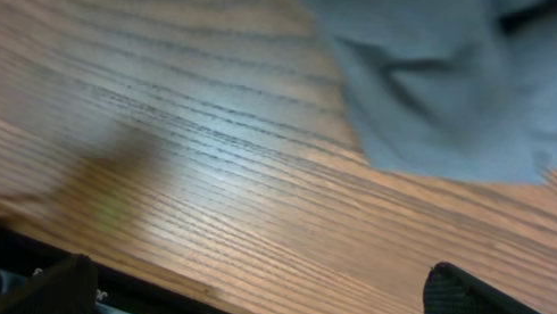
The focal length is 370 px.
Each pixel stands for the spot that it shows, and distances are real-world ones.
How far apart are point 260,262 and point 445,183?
125mm

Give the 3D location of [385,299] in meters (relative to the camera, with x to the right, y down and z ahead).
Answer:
(0.077, 0.103, 0.273)

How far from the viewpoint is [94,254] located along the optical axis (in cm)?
24.8

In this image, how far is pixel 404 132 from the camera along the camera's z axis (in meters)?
0.190

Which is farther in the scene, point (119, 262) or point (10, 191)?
point (119, 262)

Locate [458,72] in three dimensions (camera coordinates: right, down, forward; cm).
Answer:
(8.3, -3.9, 17.1)

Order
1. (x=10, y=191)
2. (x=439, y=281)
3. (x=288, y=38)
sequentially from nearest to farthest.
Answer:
(x=439, y=281) → (x=288, y=38) → (x=10, y=191)

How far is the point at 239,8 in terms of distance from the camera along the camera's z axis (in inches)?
6.07

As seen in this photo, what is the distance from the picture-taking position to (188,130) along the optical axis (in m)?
0.190

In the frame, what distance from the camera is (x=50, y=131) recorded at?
0.627ft

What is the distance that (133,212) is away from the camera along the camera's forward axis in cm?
22.5

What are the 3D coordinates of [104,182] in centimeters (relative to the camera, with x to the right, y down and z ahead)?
(-10.2, 1.5, 21.1)

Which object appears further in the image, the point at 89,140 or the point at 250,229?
the point at 250,229

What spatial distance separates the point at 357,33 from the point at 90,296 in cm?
14.0

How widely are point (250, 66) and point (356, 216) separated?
0.112 meters

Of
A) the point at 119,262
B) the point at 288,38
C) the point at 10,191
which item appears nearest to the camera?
the point at 288,38

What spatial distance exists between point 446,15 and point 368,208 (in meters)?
0.113

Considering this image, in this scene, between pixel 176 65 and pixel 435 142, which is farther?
pixel 435 142

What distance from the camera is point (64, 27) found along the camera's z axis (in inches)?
6.25

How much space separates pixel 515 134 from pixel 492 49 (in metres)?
0.051

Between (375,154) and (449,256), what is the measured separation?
10.0 cm

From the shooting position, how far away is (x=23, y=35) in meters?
0.161

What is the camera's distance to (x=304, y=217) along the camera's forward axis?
0.741 ft
